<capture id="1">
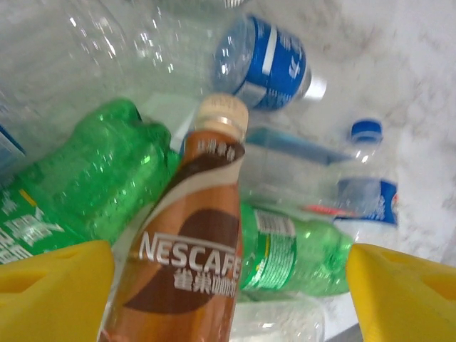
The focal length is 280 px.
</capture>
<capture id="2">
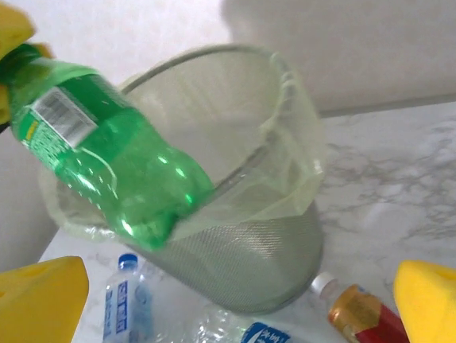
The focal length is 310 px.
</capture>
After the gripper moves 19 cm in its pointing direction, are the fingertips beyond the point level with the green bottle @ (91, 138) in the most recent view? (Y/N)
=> Y
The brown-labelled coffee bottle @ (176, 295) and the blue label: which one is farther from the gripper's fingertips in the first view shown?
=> blue label
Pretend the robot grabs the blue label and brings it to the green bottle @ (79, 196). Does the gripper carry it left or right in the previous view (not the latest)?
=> left
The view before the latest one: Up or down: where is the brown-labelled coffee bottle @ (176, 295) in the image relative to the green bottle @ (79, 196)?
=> down
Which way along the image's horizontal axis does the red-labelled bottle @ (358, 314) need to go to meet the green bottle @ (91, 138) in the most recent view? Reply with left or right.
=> left
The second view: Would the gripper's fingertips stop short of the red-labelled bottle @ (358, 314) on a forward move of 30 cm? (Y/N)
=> N
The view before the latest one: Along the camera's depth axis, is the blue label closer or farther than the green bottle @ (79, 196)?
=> farther
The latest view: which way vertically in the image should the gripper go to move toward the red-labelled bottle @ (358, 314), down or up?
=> down
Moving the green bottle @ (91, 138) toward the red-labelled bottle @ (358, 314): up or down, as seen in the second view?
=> down
